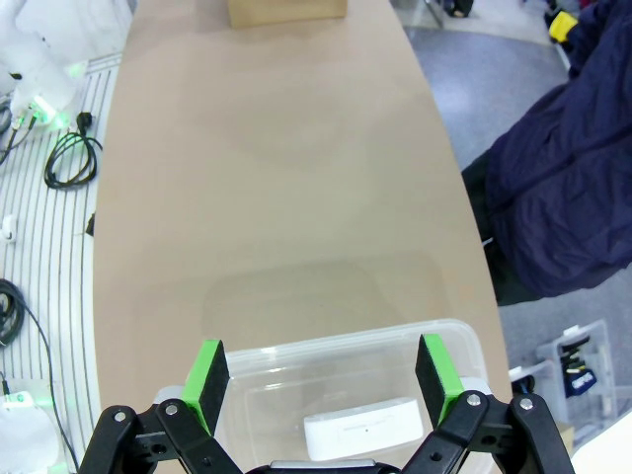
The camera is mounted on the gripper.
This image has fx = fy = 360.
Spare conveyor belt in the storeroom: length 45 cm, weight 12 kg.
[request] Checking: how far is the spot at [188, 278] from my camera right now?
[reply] 19.0 inches
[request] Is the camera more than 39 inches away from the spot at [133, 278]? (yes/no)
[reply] no
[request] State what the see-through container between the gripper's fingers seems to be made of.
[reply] Clear plastic
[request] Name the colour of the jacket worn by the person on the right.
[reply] The jacket is dark navy blue.
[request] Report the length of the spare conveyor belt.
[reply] The spare conveyor belt is 45 cm long.
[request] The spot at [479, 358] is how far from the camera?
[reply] 14.3 inches
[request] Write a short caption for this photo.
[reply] Robot gripper over a clear container
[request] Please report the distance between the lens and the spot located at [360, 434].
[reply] 14.2 inches
